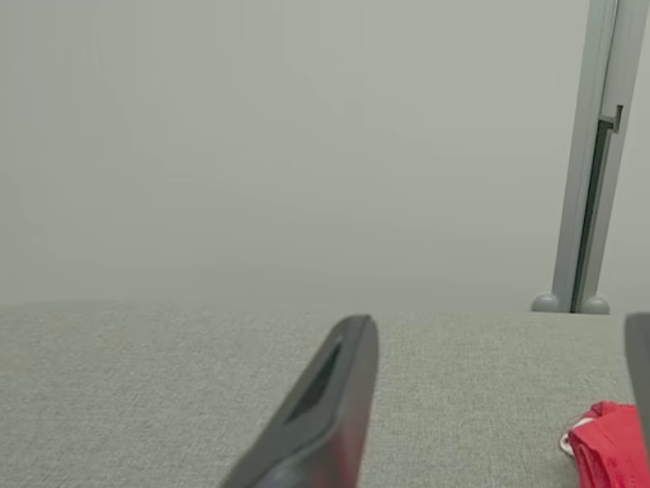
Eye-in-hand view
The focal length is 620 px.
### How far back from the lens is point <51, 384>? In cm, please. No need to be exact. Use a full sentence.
Point <51, 384> appears at a camera distance of 42cm.

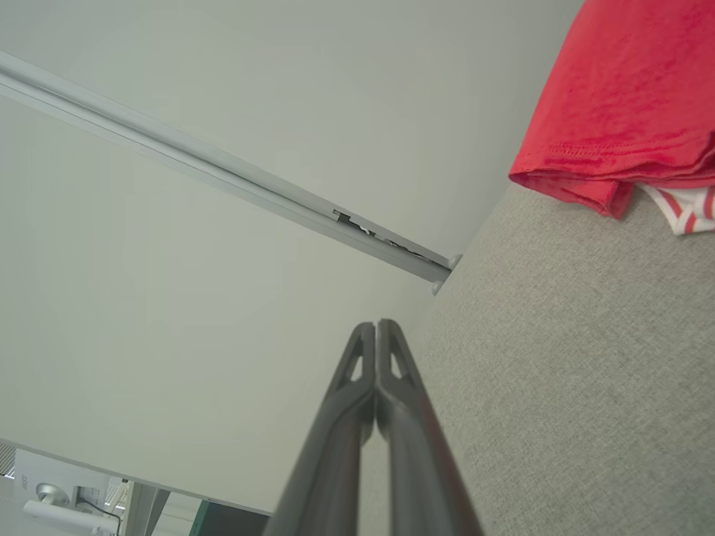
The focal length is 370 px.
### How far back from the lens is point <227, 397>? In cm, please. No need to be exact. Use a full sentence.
Point <227, 397> appears at a camera distance of 94cm.

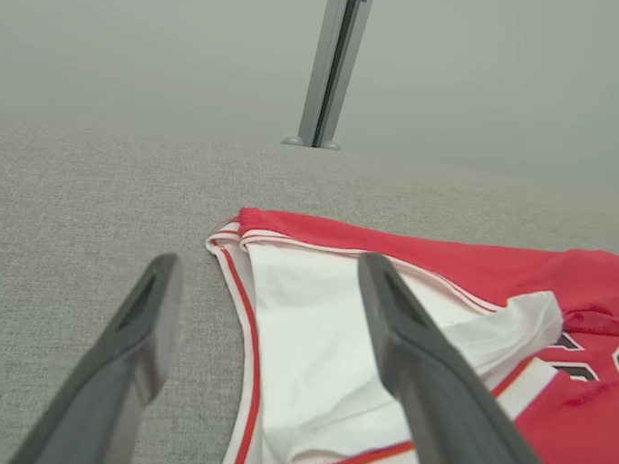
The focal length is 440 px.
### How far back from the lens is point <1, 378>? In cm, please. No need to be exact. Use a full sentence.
Point <1, 378> appears at a camera distance of 17cm.

